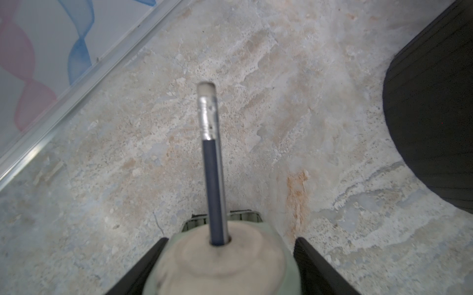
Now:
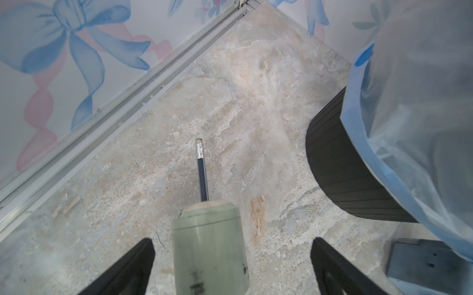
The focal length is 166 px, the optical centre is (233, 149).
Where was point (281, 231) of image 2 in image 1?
[335, 226]
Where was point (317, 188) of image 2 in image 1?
[400, 164]
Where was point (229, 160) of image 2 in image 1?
[256, 117]
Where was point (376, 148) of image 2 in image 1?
out of view
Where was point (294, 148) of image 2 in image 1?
[362, 100]
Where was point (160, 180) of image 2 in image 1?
[159, 143]
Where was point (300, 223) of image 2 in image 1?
[367, 217]
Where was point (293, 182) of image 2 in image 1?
[359, 153]
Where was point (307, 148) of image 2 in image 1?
[385, 99]
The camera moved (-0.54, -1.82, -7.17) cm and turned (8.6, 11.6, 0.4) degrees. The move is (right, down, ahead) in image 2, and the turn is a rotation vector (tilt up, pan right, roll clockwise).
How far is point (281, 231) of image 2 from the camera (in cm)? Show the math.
In image 1: (335, 226)
Lens distortion: small, but non-square pixels can throw off triangulation
Depth by eye ≈ 21.6 cm
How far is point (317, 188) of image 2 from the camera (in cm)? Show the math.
In image 1: (400, 164)
Lens distortion: small
Without the rotation = (400, 164) rotated by (-8.6, -11.6, -0.4) degrees = (346, 184)
Parallax in x = 346 - 317 = 29 px
Pixels from centre = 346 - 233 = 113 px
Depth = (focal length × move right - pixels from centre × move ahead) / parallax = (166 × (-0.54) - 113 × (-7.17)) / 29 = (-89.64 - (-810.21)) / 29 = 720.57 / 29 = 24.8 cm
